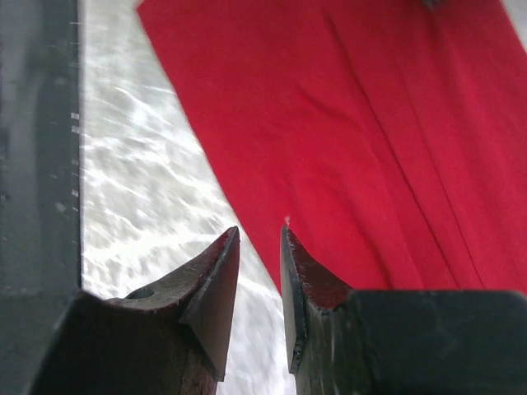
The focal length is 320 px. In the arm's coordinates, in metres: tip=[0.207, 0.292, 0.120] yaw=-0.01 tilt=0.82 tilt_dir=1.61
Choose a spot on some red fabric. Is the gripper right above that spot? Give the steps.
Red fabric: pixel (363, 121)
Going straight down, the gripper lands at: (271, 211)
Gap right in the image ≈ 0.069 m
Gap up in the image ≈ 0.070 m
Image right, in the arm's axes = (cos(yaw), sin(yaw)) = (cos(-0.01), sin(-0.01)) = (1.000, -0.010)
Image up, in the arm's axes = (-sin(yaw), cos(yaw)) = (0.010, 1.000)
Move = gap right × image right + gap up × image up = 0.069 × (1.000, -0.010) + 0.070 × (0.010, 1.000) = (0.070, 0.069) m
Goal = tip + move = (0.207, 0.292) + (0.070, 0.069) = (0.277, 0.361) m
Distance to move = √(0.070² + 0.069²) = 0.098 m
Lined up (within 0.02 m)? 0.098 ≥ 0.02, so no
